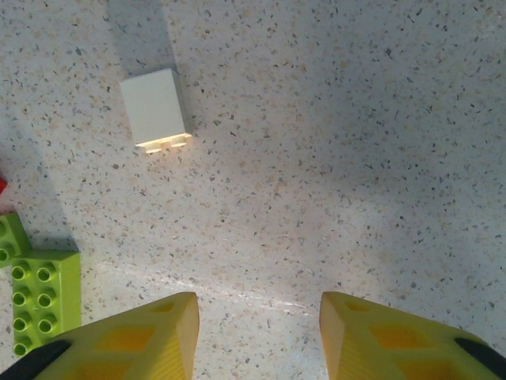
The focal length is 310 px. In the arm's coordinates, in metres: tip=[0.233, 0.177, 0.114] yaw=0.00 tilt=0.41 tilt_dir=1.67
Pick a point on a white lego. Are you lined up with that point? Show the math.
White lego: pixel (153, 99)
Where the gripper would land: (264, 239)
Error right in the image ≈ -0.063 m
Error up in the image ≈ 0.084 m
Image right, in the arm's axes = (cos(yaw), sin(yaw)) = (cos(0.00), sin(0.00)) = (1.000, 0.000)
Image up, in the arm's axes = (-sin(yaw), cos(yaw)) = (0.000, 1.000)
Move = error right * image right + error up * image up = -0.063 * (1.000, 0.000) + 0.084 * (0.000, 1.000) = (-0.063, 0.084) m
New position = tip + move = (0.233, 0.177) + (-0.063, 0.084) = (0.170, 0.261) m
Length of the move = sqrt((-0.063)^2 + 0.084^2) = 0.105 m
Lined up (within 0.02 m)? 0.105 >= 0.02, so no
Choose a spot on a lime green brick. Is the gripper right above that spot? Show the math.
Lime green brick: pixel (46, 277)
Where the gripper would land: (264, 239)
Error right in the image ≈ -0.131 m
Error up in the image ≈ -0.020 m
Image right, in the arm's axes = (cos(yaw), sin(yaw)) = (cos(0.00), sin(0.00)) = (1.000, 0.000)
Image up, in the arm's axes = (-sin(yaw), cos(yaw)) = (0.000, 1.000)
Move = error right * image right + error up * image up = -0.131 * (1.000, 0.000) + (-0.020) * (0.000, 1.000) = (-0.131, -0.020) m
New position = tip + move = (0.233, 0.177) + (-0.131, -0.020) = (0.102, 0.157) m
Length of the move = sqrt((-0.131)^2 + (-0.020)^2) = 0.133 m
Lined up (within 0.02 m)? 0.133 >= 0.02, so no
